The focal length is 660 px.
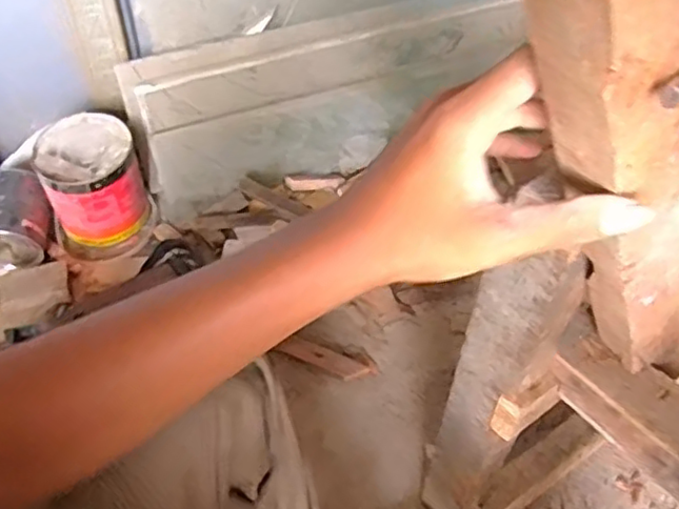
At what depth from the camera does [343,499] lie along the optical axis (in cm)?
81.8

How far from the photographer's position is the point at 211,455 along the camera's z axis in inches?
13.88

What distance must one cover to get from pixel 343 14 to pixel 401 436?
0.714 meters

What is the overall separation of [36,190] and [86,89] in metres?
0.198

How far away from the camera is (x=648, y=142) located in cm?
26.7

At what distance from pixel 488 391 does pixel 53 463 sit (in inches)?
14.97

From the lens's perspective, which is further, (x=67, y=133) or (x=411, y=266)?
(x=67, y=133)

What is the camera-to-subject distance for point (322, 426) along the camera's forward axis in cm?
85.9

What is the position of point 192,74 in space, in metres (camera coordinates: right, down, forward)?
(-0.238, -0.292, 1.056)

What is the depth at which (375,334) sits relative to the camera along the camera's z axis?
0.990 m

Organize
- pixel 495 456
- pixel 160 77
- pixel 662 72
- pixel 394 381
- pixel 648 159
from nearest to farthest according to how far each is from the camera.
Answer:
pixel 662 72
pixel 648 159
pixel 495 456
pixel 394 381
pixel 160 77

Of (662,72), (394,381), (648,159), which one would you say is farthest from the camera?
(394,381)

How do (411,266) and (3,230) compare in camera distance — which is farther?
(3,230)

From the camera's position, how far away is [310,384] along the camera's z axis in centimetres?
88.4

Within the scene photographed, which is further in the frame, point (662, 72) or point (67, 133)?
point (67, 133)

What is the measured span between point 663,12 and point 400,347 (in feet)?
2.624

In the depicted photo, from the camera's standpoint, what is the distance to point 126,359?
0.939ft

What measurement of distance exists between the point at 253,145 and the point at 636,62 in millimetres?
941

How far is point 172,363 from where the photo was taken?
294 mm

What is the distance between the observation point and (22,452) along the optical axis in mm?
272

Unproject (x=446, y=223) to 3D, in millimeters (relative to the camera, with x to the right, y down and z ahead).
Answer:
(46, -13, 290)

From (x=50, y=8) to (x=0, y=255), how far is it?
0.406 m

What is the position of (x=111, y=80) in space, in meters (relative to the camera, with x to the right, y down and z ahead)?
(-0.380, -0.290, 1.079)
